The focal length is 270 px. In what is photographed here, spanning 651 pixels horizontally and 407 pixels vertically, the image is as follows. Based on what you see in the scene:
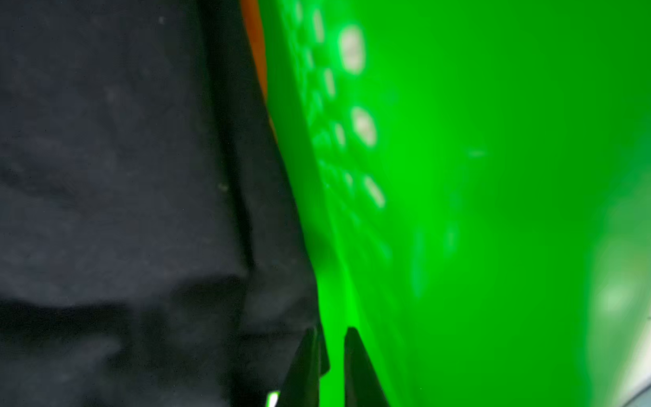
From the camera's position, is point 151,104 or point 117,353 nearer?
point 151,104

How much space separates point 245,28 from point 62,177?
64 mm

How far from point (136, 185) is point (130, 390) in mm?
67

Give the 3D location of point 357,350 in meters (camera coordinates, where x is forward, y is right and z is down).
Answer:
(0.077, 0.009, 0.038)

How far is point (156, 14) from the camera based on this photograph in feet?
0.216

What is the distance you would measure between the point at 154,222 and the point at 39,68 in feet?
0.144

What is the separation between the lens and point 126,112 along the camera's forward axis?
0.071 meters

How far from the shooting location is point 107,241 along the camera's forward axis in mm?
81

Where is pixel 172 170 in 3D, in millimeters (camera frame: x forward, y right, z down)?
(79, -45, -9)

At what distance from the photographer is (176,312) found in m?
0.095

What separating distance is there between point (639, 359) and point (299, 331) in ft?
0.824

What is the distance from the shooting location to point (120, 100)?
0.070m

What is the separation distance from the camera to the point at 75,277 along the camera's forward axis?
8.2 cm

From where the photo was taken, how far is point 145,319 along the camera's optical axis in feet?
0.304

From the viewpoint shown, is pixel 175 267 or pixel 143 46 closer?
pixel 143 46

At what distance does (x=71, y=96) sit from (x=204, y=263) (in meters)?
0.056

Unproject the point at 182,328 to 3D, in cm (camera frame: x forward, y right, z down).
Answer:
(9.6, -5.0, 4.1)

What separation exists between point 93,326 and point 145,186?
0.155 ft

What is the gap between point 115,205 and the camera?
7.8 centimetres

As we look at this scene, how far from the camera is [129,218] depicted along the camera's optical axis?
8.1cm
